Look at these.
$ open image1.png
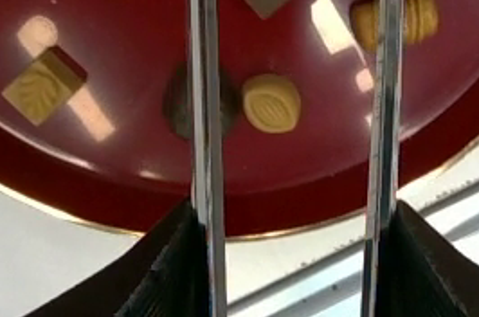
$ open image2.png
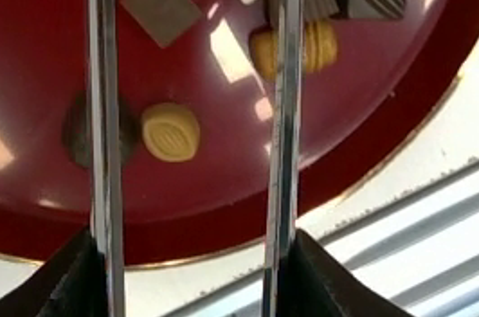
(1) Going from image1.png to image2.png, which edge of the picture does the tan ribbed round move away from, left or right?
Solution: Right.
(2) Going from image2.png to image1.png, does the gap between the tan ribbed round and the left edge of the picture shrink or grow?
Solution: Grow.
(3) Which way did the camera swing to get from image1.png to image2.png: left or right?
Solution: Right.
